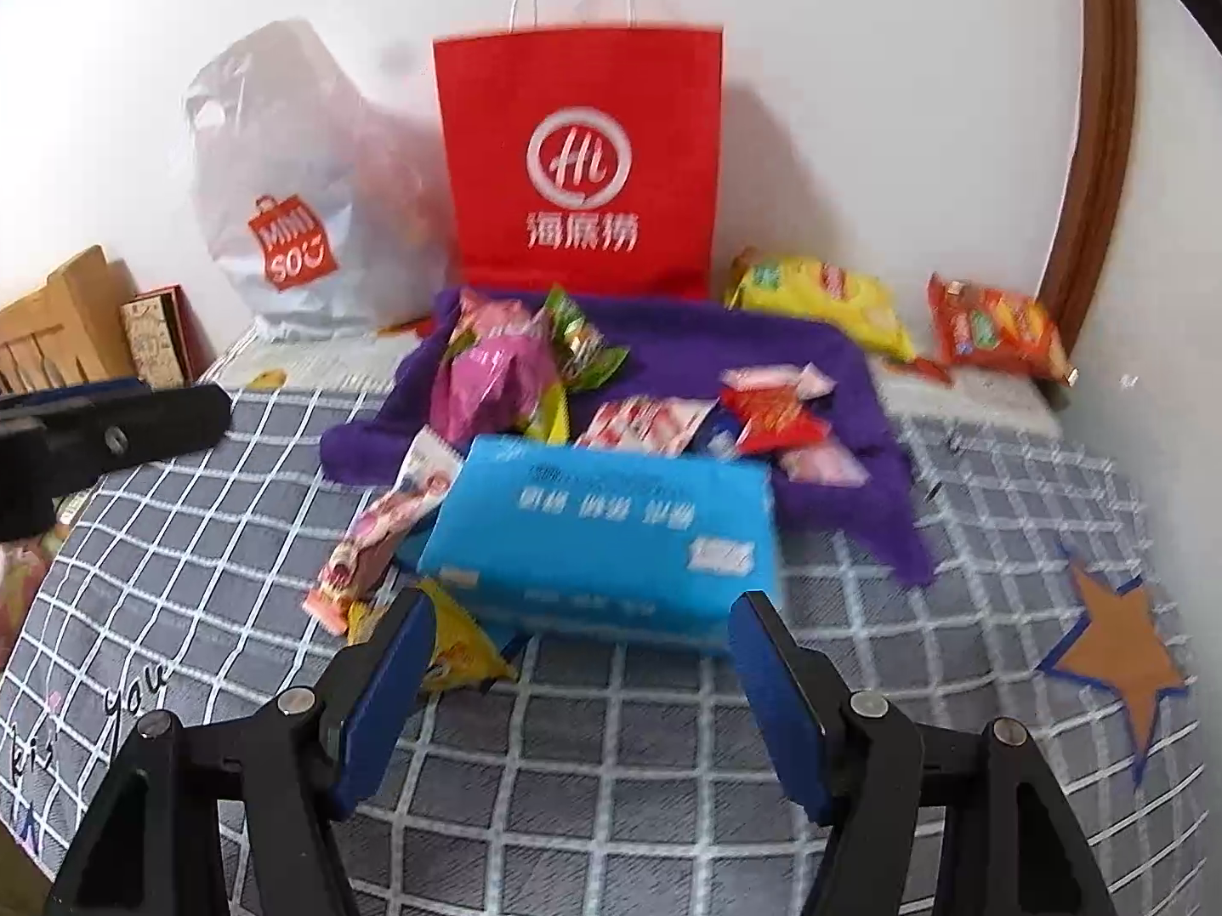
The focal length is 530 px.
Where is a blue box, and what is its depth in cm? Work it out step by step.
Location: (616, 546)
Edges: (435, 525), (776, 561)
Span in the image = √((776 − 435)² + (561 − 525)²) = 343 px
Real span ≈ 15.3 cm
Distance from the camera = focal length × real span ÷ span in the image = 530 × 15.3 ÷ 343 = 23.6 cm
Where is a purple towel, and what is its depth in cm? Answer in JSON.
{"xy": [679, 343], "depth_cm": 42.9}
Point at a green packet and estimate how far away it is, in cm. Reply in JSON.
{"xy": [588, 361], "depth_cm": 37.5}
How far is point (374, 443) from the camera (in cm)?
30.1
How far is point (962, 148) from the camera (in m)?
0.379
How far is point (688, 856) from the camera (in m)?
0.165
